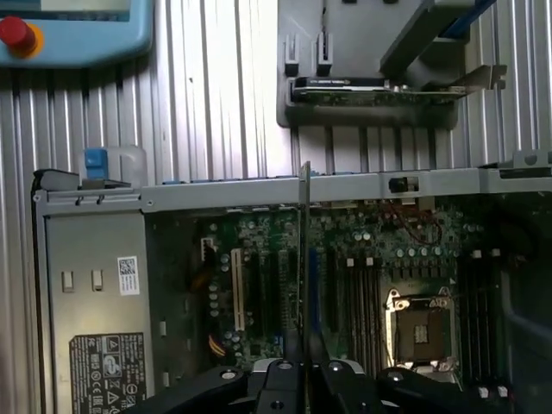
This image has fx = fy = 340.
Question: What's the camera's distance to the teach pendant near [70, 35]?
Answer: 35.3 cm

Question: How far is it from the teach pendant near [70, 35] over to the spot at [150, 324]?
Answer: 31.8 cm

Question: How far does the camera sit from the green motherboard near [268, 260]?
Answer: 37.4 cm

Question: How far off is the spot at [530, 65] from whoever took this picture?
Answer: 39.6 cm

